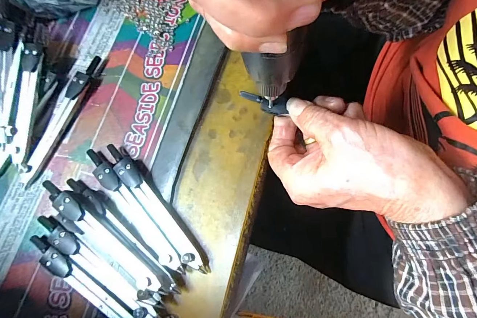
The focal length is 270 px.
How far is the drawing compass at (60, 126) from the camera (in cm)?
21.6
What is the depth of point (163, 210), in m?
0.187
